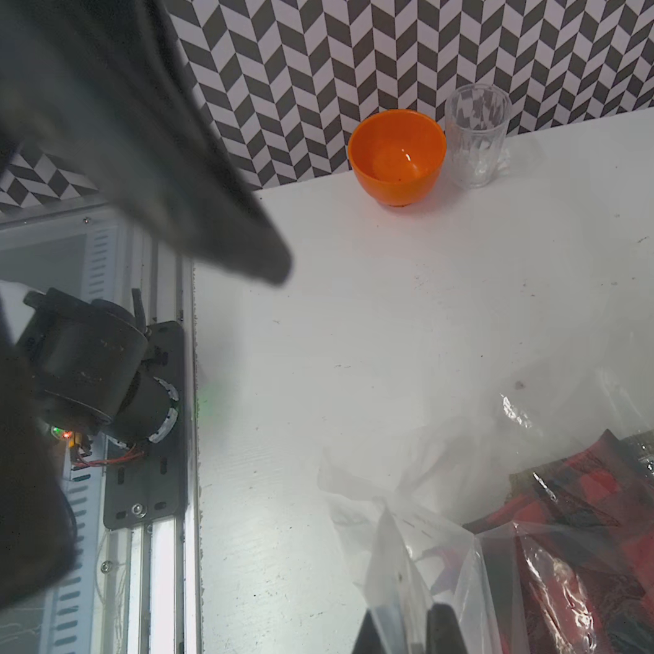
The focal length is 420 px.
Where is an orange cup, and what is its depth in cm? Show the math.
Location: (399, 140)
Opposite edges: (378, 201), (410, 110)
Size in the image = sqrt((410 - 378)^2 + (201 - 110)^2) = 96 px
True size ≈ 11.7 cm
Depth = focal length * true size / size in the image = 420 * 11.7 / 96 = 51.2 cm
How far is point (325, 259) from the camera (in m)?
0.494
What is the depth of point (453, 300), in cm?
46.6
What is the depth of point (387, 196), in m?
0.487
